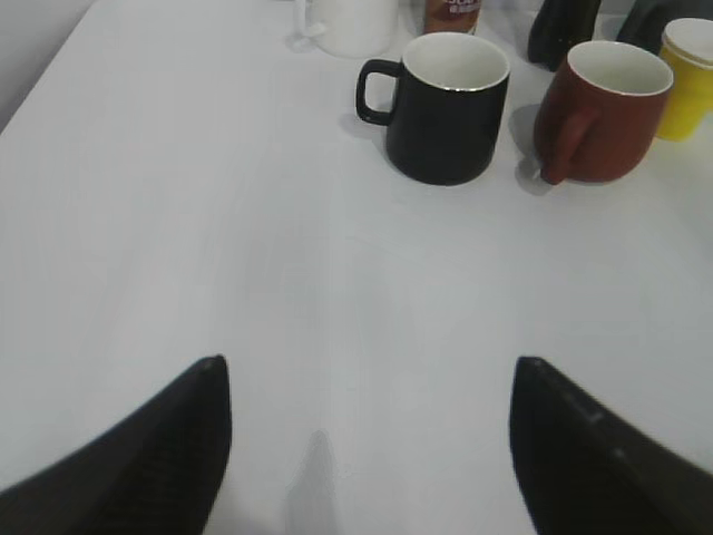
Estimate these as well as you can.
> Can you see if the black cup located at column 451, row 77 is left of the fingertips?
no
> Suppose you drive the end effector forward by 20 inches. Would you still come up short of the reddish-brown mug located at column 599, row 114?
no
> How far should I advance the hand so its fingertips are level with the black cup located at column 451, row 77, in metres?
0.369 metres
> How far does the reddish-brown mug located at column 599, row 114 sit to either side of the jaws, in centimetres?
right: 17.1 centimetres
